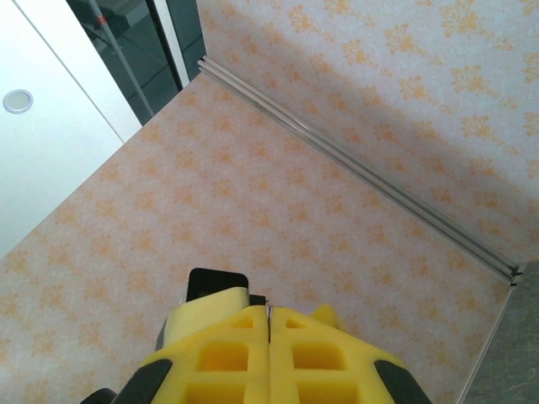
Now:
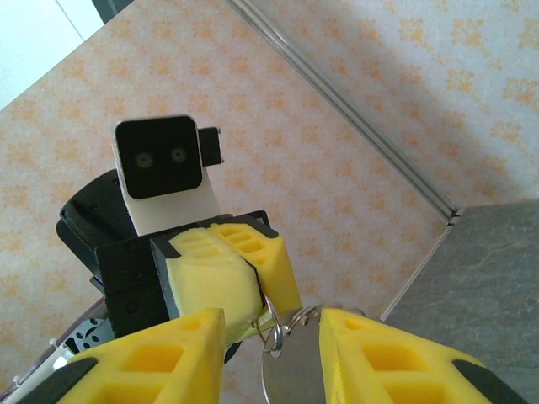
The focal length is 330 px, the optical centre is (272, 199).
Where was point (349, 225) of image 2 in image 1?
[393, 297]
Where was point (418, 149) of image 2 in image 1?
[453, 204]
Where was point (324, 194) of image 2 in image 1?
[359, 265]
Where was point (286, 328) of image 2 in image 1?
moved
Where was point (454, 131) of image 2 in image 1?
[486, 179]
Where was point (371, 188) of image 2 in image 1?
[410, 252]
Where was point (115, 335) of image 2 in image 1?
moved
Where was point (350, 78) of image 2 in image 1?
[366, 145]
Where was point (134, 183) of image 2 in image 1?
moved
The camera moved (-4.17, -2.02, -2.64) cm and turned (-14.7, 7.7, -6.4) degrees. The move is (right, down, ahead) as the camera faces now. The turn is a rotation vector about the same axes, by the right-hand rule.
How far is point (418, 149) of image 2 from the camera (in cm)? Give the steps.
Same point in image 1: (453, 204)
Lens distortion: small
Corrected for the turn = (453, 204) rotated by (14.7, -7.7, 6.4) degrees = (405, 137)
Parallax in x = 405 - 418 = -13 px
Pixels from centre = 405 - 272 = 133 px
Depth = (focal length × move right - pixels from centre × move ahead) / parallax = (330 × (-4.17) - 133 × (-2.64)) / (-13) = (-1376.1 - (-351.12)) / (-13) = -1024.98 / (-13) = 78.8 cm
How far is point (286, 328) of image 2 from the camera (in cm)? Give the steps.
Same point in image 1: it moved, so can't triangulate
Estimated depth ≈ 13.4 cm
